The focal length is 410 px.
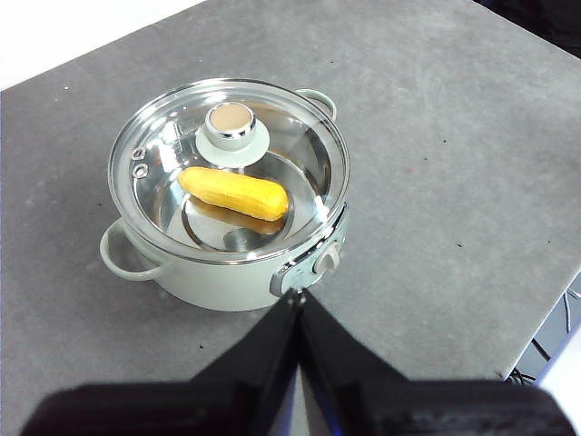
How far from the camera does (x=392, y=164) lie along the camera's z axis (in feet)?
1.988

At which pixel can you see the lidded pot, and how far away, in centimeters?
[228,272], 37.2 centimeters

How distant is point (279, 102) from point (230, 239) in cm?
17.1

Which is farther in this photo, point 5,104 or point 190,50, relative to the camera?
point 190,50

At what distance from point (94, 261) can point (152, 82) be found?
321 millimetres

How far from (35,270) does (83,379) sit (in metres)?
0.150

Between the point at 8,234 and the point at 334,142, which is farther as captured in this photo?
the point at 8,234

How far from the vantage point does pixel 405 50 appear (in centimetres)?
75.1

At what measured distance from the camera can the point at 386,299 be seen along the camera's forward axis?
494 mm

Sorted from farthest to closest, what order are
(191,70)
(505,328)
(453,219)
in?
(191,70)
(453,219)
(505,328)

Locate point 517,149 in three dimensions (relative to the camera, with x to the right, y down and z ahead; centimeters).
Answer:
(33.7, -10.6, 63.4)

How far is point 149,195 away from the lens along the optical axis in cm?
43.3

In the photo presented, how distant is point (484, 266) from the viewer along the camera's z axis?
1.719 ft

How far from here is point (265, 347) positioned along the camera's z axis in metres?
0.091

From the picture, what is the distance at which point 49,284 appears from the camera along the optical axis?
0.481 metres

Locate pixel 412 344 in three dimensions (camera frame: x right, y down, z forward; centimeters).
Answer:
(13.0, 14.2, 46.7)

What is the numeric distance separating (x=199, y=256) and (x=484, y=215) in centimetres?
39.9

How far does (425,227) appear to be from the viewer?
0.551 meters
